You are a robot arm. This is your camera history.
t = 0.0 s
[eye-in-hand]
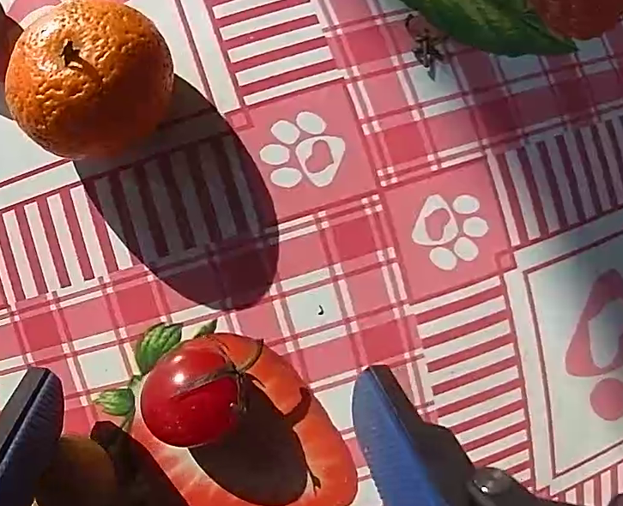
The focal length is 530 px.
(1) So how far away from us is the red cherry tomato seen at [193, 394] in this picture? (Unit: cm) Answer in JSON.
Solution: {"estimate_cm": 10.6}
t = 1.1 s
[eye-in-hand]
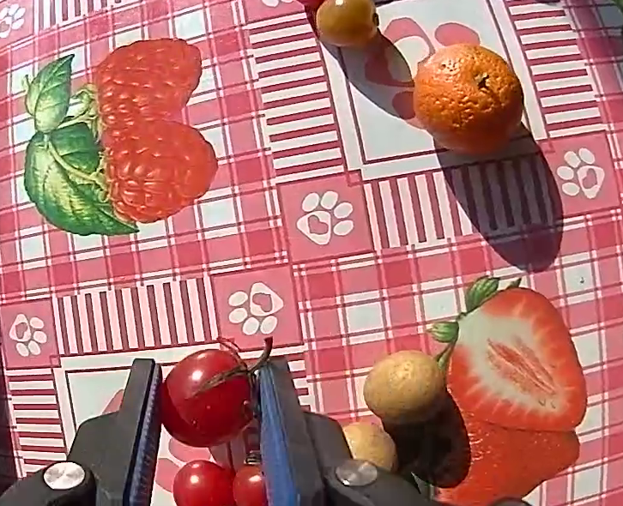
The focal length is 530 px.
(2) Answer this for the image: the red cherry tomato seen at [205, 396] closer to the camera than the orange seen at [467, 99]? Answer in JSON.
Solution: {"estimate": true}
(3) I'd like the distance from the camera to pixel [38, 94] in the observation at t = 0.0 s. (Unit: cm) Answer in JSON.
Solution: {"estimate_cm": 8.9}
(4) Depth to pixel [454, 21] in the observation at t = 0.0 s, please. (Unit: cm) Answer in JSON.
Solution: {"estimate_cm": 12.5}
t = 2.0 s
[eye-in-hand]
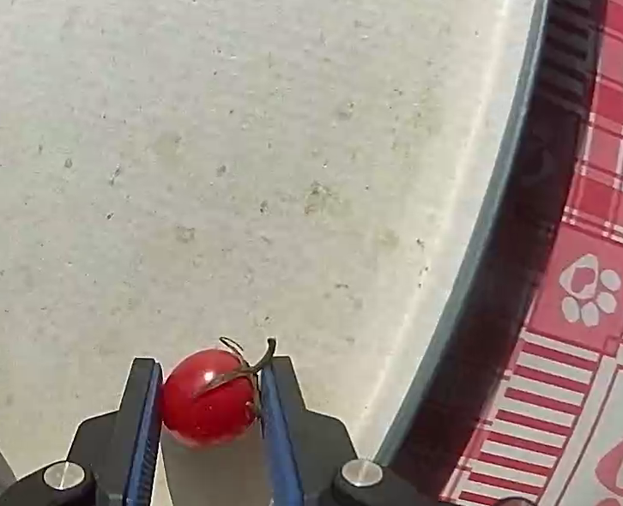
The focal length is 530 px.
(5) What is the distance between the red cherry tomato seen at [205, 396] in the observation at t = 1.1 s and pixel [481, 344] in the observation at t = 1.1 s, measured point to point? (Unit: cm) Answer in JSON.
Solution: {"estimate_cm": 10.5}
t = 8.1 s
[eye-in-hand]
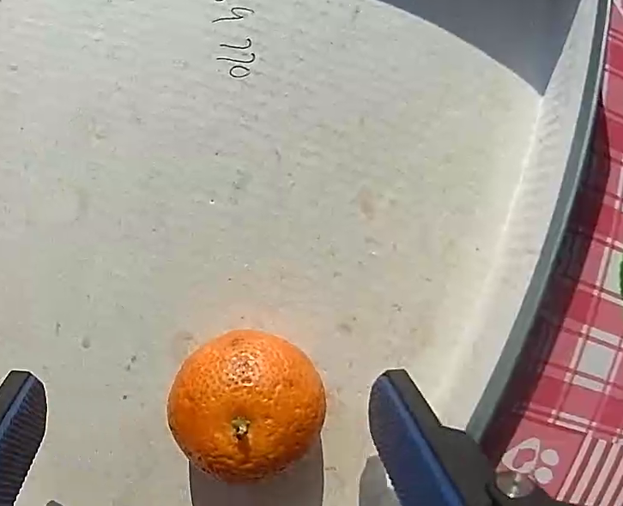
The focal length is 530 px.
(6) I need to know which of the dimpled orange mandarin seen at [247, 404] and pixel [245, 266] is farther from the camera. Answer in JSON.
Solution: {"estimate": "pixel [245, 266]"}
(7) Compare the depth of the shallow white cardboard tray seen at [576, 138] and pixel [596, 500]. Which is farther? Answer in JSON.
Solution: {"estimate": "pixel [596, 500]"}
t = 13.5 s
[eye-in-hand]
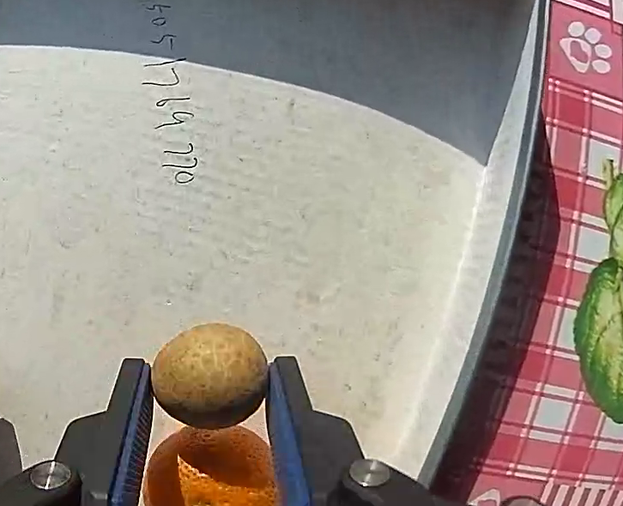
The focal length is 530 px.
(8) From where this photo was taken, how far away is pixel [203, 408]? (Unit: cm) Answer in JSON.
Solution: {"estimate_cm": 10.7}
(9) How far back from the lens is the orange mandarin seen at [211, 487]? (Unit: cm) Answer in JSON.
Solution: {"estimate_cm": 11.7}
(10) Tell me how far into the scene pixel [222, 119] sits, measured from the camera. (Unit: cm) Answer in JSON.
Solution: {"estimate_cm": 14.5}
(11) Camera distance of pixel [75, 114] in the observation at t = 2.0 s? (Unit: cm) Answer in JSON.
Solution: {"estimate_cm": 12.6}
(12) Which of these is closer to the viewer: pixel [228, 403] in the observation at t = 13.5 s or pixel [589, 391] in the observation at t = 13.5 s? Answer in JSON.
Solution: {"estimate": "pixel [228, 403] in the observation at t = 13.5 s"}
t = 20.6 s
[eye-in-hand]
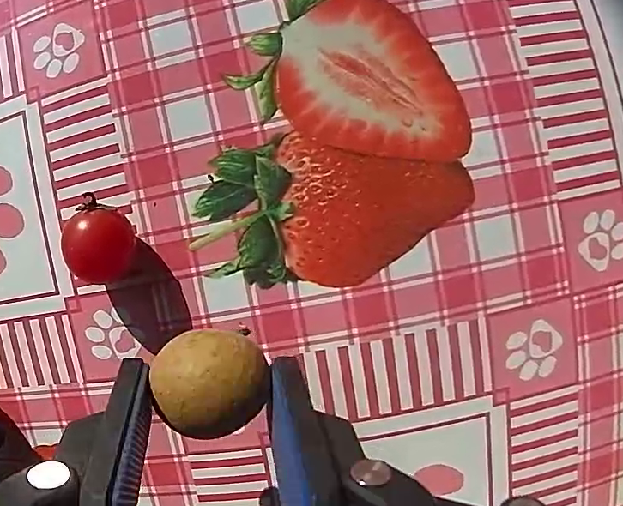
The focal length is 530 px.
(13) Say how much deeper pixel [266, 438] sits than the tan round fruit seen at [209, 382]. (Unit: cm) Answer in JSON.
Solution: {"estimate_cm": 4.9}
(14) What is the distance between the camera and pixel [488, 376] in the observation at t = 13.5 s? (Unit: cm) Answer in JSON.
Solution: {"estimate_cm": 14.6}
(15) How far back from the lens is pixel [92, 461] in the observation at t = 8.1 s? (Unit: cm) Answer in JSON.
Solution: {"estimate_cm": 13.9}
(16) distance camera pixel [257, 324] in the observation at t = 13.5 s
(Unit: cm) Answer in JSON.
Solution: {"estimate_cm": 14.5}
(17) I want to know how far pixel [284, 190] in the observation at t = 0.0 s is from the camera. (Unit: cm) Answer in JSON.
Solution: {"estimate_cm": 12.3}
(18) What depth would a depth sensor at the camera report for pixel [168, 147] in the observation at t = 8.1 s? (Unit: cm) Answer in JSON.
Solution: {"estimate_cm": 13.7}
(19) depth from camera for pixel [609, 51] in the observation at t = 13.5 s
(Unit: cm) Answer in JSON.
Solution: {"estimate_cm": 14.6}
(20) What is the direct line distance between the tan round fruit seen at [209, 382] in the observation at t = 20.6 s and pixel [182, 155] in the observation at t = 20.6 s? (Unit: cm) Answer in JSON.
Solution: {"estimate_cm": 7.2}
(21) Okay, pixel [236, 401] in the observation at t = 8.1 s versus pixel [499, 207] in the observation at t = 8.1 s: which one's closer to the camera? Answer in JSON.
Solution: {"estimate": "pixel [236, 401] in the observation at t = 8.1 s"}
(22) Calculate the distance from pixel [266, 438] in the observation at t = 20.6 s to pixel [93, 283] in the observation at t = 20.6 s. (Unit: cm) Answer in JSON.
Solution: {"estimate_cm": 7.0}
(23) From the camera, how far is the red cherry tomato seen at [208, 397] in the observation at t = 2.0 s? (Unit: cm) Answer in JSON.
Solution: {"estimate_cm": 11.3}
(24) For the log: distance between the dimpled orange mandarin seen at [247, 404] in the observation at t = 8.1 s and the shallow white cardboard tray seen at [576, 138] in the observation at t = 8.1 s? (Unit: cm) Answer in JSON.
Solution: {"estimate_cm": 9.3}
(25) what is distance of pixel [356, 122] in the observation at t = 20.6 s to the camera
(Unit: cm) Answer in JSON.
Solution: {"estimate_cm": 14.6}
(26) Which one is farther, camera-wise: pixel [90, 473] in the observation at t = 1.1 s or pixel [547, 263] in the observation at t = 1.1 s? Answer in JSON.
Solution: {"estimate": "pixel [547, 263] in the observation at t = 1.1 s"}
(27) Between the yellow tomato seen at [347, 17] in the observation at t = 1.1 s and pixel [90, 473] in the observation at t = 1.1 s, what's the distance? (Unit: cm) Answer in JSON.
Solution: {"estimate_cm": 15.7}
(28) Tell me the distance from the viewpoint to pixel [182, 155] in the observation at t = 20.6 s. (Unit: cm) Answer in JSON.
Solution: {"estimate_cm": 14.8}
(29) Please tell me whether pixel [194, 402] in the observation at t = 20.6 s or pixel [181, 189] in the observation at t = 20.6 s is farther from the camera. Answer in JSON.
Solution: {"estimate": "pixel [181, 189] in the observation at t = 20.6 s"}
